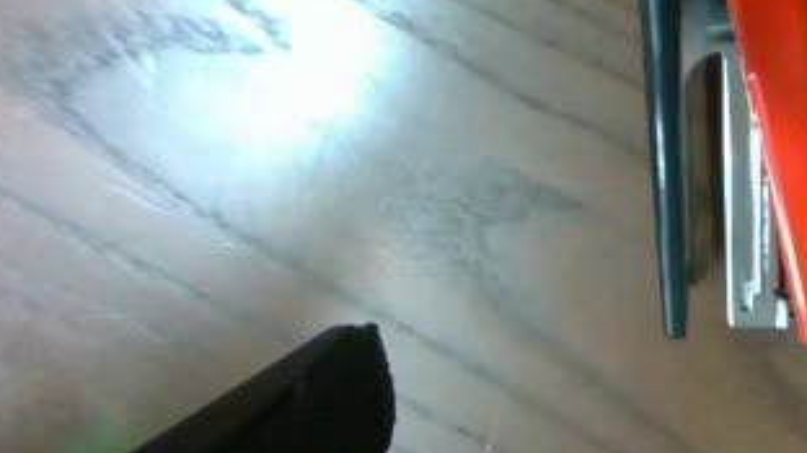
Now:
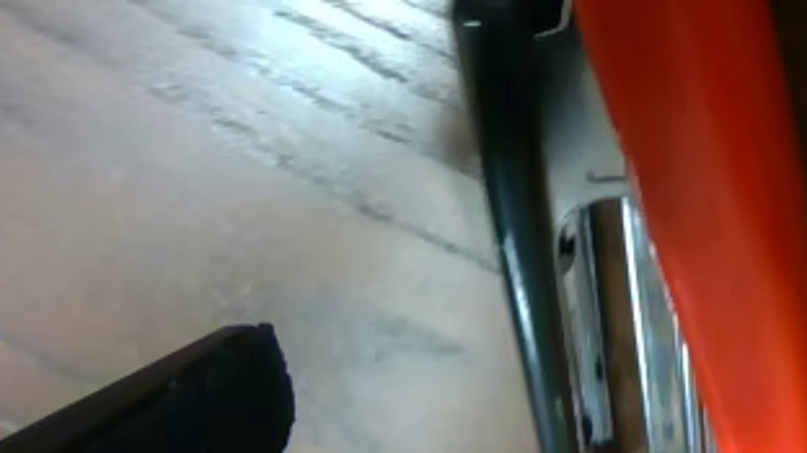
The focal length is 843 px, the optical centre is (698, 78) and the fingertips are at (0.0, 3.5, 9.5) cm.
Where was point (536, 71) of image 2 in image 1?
out of view
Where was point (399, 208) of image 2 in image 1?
[548, 97]
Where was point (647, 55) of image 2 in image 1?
out of view
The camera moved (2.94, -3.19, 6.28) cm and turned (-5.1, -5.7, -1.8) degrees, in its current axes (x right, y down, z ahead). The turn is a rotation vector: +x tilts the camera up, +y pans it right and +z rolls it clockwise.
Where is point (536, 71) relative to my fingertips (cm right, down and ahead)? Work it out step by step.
Same point in image 1: out of view, so can't triangulate
Estimated depth ≈ 8.7 cm
Right of the camera = (x - centre x) × depth / focal length = (536 - 698) × 8.7 / 843 = -1.7 cm
Down from the camera = (y - centre y) × depth / focal length = (71 - 78) × 8.7 / 843 = -0.1 cm
Offset = (right, down, depth) - fingertips = (-1.7, -0.1, 8.7) - (0.0, 3.5, 9.5) = (-1.7, -3.6, -0.8) cm
Between the fingers? no
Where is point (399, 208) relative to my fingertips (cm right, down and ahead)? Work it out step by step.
Same point in image 1: (548, 97)
Lens distortion: small
Corrected for the turn = (548, 97) rotated by (5.1, 5.7, 1.8) degrees = (634, 19)
Parallax in x = 634 - 399 = 235 px
Pixels from centre = 634 - 698 = -64 px
Depth = (focal length × move right - pixels from centre × move ahead) / parallax = (843 × 2.94 - (-64) × 6.28) / 235 = (2478.42 - (-401.92)) / 235 = 2880.34 / 235 = 12.3 cm
Right of the camera = (x - centre x) × depth / focal length = (399 - 698) × 12.3 / 843 = -4.4 cm
Down from the camera = (y - centre y) × depth / focal length = (208 - 78) × 12.3 / 843 = 1.9 cm
Offset = (right, down, depth) - fingertips = (-4.4, 1.9, 12.3) - (0.0, 3.5, 9.5) = (-4.4, -1.6, 2.8) cm
Between the fingers? no
